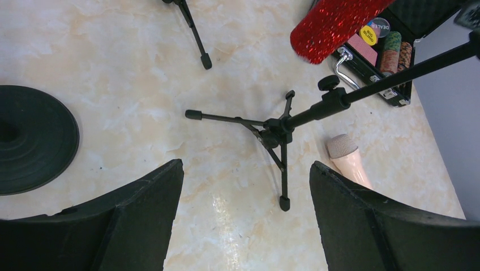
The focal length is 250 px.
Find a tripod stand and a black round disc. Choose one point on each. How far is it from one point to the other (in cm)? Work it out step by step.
Tripod stand: at (274, 136), depth ≈ 31.1 cm
Black round disc: at (39, 127), depth ≈ 24.3 cm
Difference in the image plane ≈ 24.4 cm
Depth difference = 31.1 − 24.3 = 6.8 cm
Straight-line distance = √(difference in the image plane² + depth difference²) = √(24.4² + 6.8²) = 25.3 cm
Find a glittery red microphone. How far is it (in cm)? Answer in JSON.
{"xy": [335, 18], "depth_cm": 18.2}
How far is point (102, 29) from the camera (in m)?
0.314
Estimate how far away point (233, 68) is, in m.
0.392
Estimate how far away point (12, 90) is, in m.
0.243
